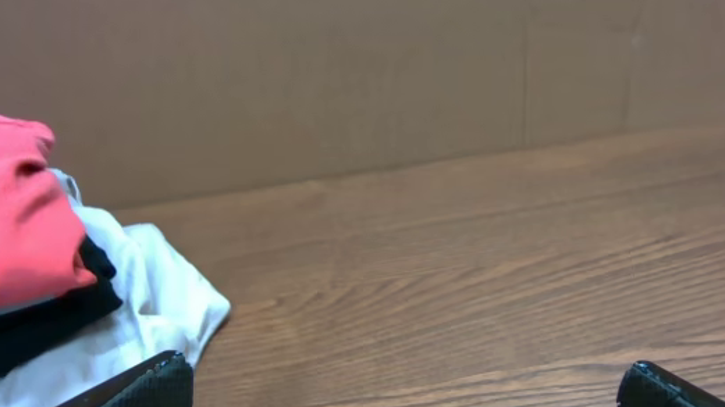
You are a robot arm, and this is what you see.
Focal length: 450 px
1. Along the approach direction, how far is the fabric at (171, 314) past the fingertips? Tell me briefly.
About 20.3 cm along the axis.
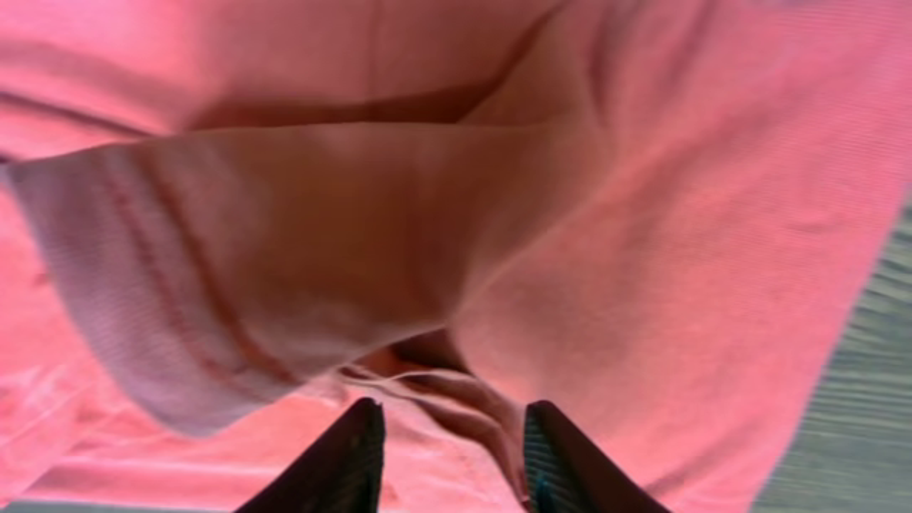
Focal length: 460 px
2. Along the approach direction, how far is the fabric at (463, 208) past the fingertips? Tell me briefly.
About 5.4 cm along the axis.
